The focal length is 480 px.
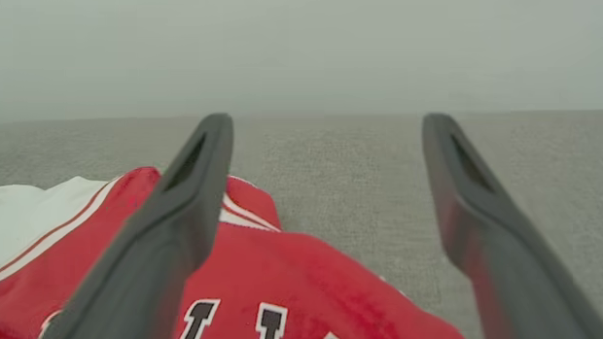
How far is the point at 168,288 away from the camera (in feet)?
0.25

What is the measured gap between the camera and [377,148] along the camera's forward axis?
394 millimetres

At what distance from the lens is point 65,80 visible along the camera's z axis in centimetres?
69.9

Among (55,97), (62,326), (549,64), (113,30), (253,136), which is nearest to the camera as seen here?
(62,326)

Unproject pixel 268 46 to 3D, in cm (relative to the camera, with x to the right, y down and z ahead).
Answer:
(-4.3, -16.4, 61.6)

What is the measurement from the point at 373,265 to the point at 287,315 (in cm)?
8.6

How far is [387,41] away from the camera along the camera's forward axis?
0.58 metres

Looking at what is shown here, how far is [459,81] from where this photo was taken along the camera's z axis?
0.60 meters

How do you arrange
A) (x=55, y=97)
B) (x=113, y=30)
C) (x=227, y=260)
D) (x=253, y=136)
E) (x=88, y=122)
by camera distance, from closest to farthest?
(x=227, y=260)
(x=253, y=136)
(x=88, y=122)
(x=113, y=30)
(x=55, y=97)

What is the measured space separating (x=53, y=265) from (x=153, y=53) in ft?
1.43

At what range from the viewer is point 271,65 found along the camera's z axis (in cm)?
63.0

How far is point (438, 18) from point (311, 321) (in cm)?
46.1

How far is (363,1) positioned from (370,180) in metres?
0.30

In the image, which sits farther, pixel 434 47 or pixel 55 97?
pixel 55 97

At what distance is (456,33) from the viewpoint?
0.56m

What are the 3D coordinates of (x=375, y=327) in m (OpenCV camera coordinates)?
(0.030, 0.062, 0.196)

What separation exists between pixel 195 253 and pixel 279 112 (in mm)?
585

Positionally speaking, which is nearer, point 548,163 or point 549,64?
point 548,163

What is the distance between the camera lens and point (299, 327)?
20.7 centimetres

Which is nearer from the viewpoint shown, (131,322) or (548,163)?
(131,322)

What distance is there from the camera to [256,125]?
0.46 m

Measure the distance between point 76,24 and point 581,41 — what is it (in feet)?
2.17

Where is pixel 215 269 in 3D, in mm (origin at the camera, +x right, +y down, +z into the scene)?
(-41, 47, 238)
